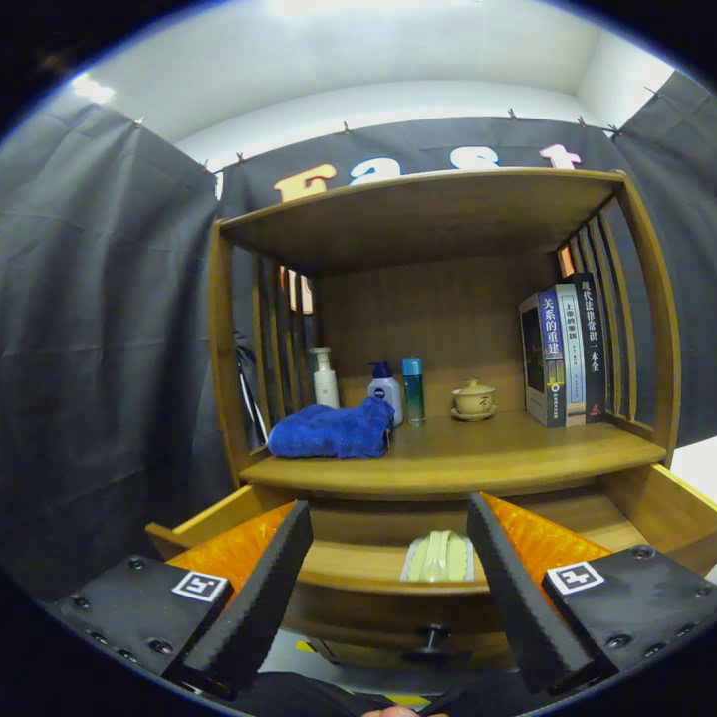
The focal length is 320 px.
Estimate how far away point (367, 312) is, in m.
0.688
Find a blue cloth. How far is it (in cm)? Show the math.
Pixel: (324, 431)
Edges: (275, 427), (389, 427)
Apparent size = 389 - 275 = 114 px
True size ~ 16.2 cm
Depth = focal length * true size / apparent size = 320 * 16.2 / 114 = 45.5 cm
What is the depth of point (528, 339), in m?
0.564
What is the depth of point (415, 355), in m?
0.669
